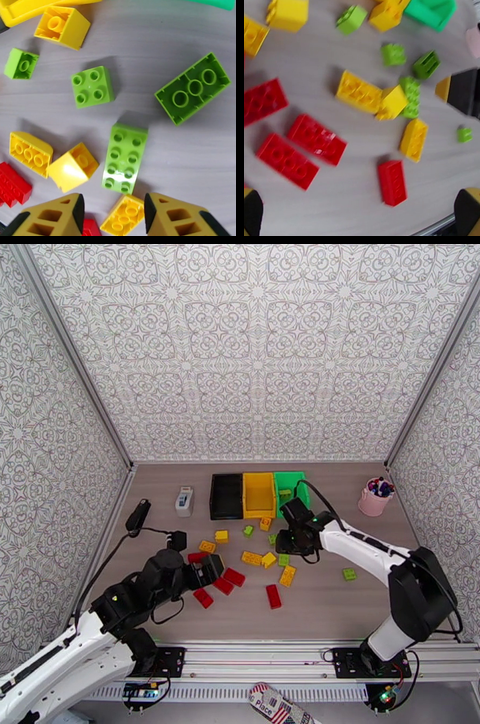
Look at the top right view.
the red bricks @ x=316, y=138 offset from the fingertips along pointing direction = 14.3cm
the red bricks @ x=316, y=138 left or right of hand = Left
